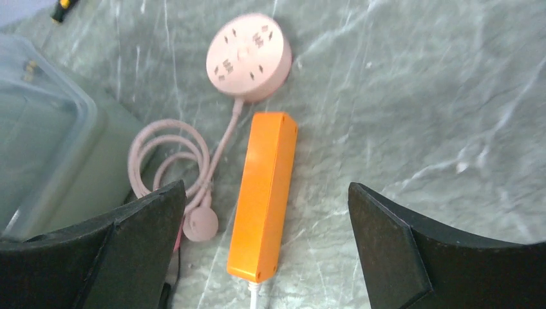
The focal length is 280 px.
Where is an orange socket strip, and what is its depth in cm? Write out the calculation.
Pixel: (253, 259)
Opposite edges: (249, 281), (278, 112)
Span in the image = √((278 − 249)² + (281 − 112)²) = 171 px
True span ≈ 15.4 cm
Depth = focal length × true span ÷ span in the image = 280 × 15.4 ÷ 171 = 25.2 cm
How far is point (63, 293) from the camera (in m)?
0.066
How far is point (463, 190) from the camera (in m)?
0.241
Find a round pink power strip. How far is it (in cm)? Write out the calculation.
Pixel: (249, 56)
Opposite edges: (218, 89), (280, 28)
Span in the image = √((280 − 218)² + (89 − 28)²) = 87 px
True span ≈ 9.8 cm
Depth = focal length × true span ÷ span in the image = 280 × 9.8 ÷ 87 = 31.5 cm
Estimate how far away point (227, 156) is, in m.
0.335
